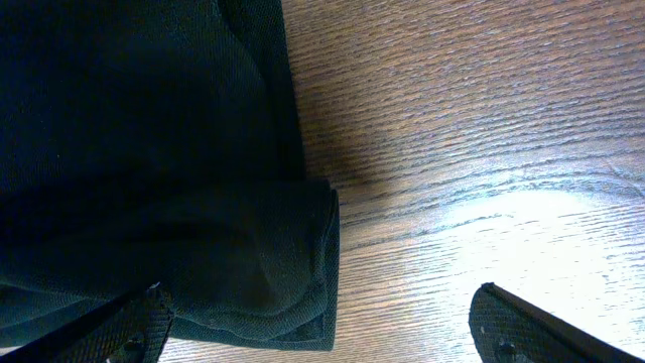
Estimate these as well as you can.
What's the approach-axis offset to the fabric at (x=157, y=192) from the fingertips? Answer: 1.7in
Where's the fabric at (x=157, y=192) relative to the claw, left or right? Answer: Left
